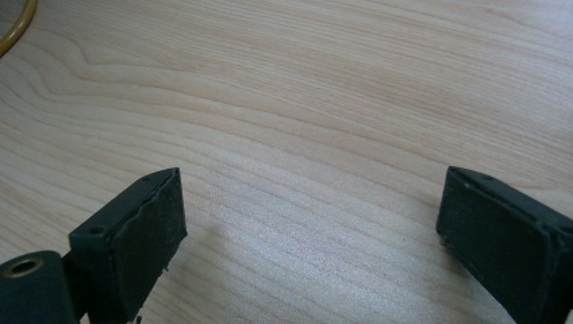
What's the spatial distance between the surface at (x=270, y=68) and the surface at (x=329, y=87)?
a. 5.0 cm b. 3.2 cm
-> b
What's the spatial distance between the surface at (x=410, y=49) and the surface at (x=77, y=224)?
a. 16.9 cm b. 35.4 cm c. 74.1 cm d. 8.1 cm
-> a
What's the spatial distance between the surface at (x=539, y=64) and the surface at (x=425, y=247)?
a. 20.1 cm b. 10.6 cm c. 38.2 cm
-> b
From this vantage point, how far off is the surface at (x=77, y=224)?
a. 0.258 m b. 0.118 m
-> b
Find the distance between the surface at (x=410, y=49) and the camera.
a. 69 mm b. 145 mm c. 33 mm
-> b
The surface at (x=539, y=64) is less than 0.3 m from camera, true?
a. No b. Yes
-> b
